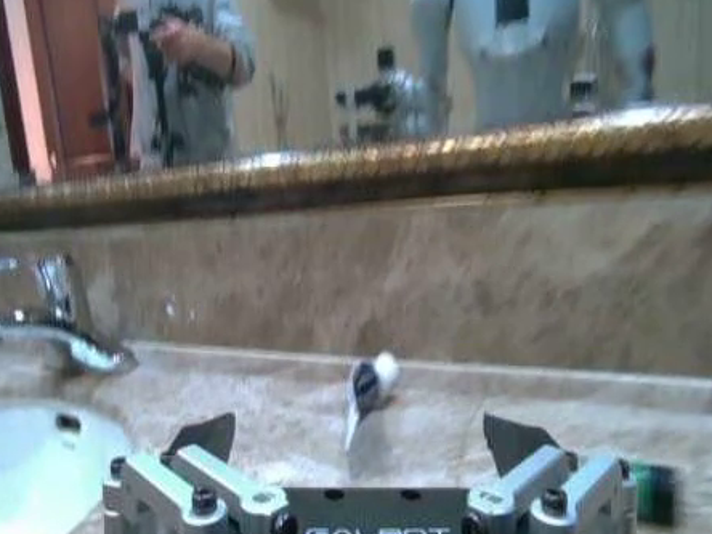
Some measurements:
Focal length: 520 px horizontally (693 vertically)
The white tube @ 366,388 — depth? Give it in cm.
About 36.6 cm.
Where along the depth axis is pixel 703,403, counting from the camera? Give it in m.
0.304 m or so.
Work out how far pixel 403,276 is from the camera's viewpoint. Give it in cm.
It's 39.0 cm away.
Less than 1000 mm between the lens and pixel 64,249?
Yes
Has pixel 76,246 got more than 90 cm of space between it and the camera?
No
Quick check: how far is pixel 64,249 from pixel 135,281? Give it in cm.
Looks like 11.1 cm.
